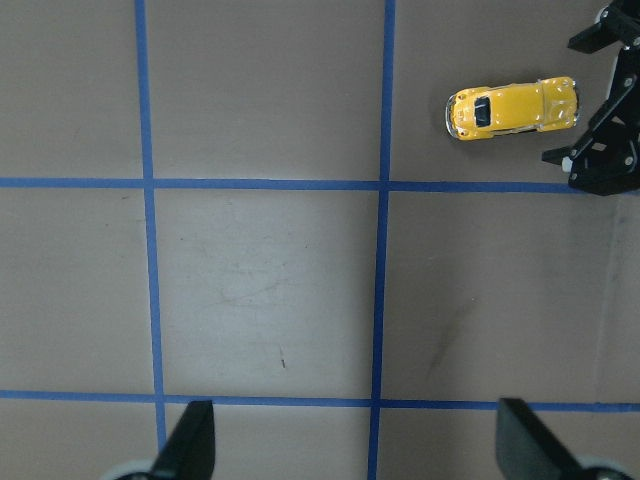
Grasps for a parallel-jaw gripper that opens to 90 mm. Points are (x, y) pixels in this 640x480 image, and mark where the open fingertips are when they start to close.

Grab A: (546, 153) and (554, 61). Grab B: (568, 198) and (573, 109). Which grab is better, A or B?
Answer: A

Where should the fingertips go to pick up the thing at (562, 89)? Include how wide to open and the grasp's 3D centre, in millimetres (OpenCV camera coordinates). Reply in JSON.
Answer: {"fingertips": [[505, 74], [508, 146]], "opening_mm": 64, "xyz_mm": [168, -118, 424]}

